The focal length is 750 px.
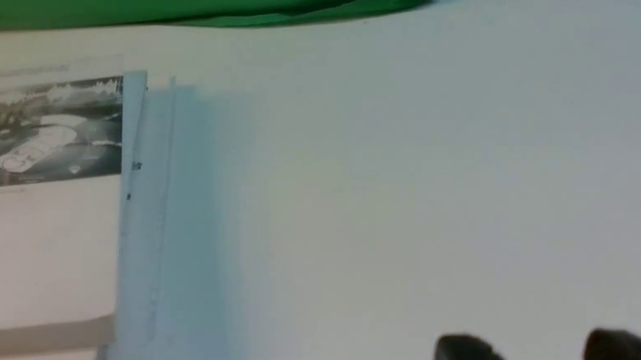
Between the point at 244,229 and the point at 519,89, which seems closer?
the point at 244,229

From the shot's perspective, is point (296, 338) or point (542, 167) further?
point (542, 167)

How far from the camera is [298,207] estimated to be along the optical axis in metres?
0.36

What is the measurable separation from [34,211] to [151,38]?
0.27 m

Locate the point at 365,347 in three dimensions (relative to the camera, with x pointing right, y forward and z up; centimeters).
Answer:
(1.7, 28.7, -6.4)

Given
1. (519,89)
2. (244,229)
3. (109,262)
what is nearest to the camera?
(109,262)

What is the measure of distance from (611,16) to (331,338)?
0.36 metres

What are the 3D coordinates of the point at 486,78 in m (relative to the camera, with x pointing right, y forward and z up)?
(0.100, 0.468, 0.062)

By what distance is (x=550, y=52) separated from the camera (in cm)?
49.4

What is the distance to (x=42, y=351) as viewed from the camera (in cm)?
24.1

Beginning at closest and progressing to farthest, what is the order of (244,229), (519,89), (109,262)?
(109,262), (244,229), (519,89)

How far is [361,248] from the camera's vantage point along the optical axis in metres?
0.34

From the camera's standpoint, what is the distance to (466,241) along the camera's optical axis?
33.8 centimetres

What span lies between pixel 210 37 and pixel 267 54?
0.179 feet

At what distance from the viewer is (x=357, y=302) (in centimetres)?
30.7

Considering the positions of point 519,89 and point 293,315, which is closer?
point 293,315

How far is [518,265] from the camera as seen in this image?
0.33 m

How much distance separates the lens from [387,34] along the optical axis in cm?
52.7

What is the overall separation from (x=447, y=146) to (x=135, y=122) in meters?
0.16

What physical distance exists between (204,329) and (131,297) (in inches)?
1.33

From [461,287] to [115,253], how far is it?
5.56 inches

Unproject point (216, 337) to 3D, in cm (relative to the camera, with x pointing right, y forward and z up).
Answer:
(-4.1, 29.2, -6.2)

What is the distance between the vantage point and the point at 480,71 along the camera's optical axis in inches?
18.70
